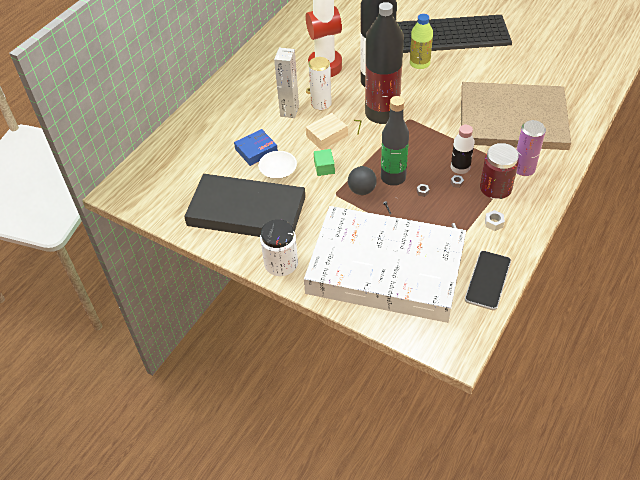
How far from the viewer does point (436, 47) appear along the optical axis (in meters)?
2.079

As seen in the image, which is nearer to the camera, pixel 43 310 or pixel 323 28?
pixel 323 28

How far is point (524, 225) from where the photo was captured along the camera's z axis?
1686mm

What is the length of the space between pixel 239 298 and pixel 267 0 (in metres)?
0.988

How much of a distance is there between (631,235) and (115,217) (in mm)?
1838

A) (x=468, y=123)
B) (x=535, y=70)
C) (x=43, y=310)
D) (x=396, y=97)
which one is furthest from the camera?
(x=43, y=310)

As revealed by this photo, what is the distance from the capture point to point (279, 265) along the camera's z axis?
1586 millimetres

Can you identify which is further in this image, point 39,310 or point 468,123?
point 39,310

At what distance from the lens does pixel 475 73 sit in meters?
2.022

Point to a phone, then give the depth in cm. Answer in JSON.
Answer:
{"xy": [488, 280], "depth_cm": 158.5}

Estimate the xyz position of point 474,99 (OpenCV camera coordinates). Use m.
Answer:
(0.390, -0.354, 1.918)

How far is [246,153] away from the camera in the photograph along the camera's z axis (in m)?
1.825

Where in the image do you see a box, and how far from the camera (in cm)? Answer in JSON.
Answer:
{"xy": [287, 82], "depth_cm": 184.9}

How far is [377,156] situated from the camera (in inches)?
72.37

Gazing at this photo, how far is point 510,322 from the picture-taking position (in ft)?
8.167

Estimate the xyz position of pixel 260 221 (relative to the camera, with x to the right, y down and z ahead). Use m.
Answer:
(-0.131, -0.041, 1.678)

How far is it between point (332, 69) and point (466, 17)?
0.447 meters

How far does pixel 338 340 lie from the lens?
97.29 inches

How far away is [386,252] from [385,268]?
42 millimetres
